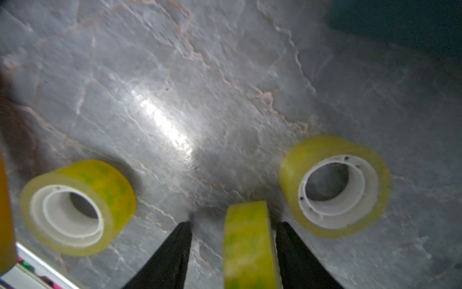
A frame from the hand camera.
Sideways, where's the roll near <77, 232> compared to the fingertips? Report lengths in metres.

Best guess: 0.085 metres to the left.

